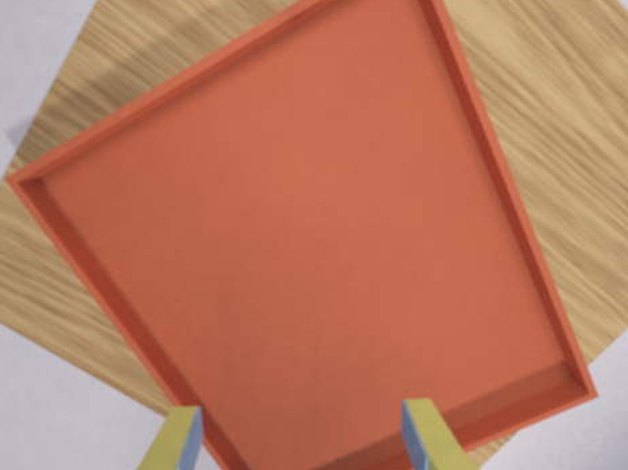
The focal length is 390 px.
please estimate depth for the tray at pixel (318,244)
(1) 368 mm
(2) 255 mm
2
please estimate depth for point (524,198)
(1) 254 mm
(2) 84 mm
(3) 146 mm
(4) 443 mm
1
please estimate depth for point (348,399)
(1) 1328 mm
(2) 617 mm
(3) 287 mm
3
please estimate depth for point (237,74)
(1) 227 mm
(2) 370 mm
1
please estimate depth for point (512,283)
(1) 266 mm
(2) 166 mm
1
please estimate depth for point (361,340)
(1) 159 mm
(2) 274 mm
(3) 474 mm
2
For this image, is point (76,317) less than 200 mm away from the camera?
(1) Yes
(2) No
2
